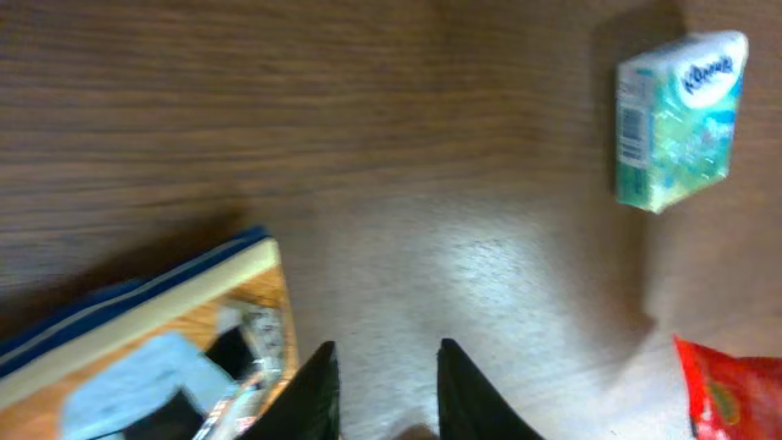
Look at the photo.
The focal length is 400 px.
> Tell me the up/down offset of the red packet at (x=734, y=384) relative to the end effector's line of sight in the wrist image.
down: 5.5 inches
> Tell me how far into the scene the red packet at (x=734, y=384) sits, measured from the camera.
10.2 inches
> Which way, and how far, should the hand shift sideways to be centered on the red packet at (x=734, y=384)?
right: 8.9 inches
